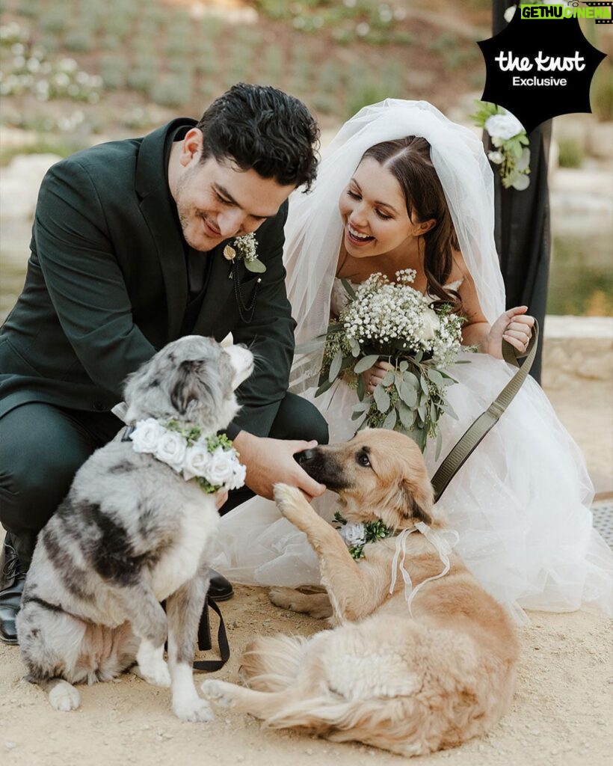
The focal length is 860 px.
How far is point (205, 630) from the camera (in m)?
3.361
